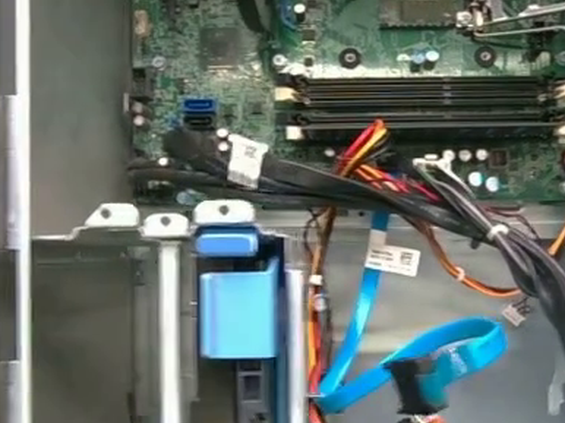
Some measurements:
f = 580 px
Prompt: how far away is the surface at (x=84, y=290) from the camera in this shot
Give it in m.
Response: 0.269m

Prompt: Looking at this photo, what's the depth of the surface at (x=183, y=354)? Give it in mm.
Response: 183mm

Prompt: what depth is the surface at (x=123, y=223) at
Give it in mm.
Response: 180mm

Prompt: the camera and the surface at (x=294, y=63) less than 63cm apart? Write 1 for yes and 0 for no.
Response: 1

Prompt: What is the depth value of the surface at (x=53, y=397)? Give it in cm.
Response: 23.3cm

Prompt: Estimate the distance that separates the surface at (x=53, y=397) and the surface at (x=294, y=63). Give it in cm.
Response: 20.3cm

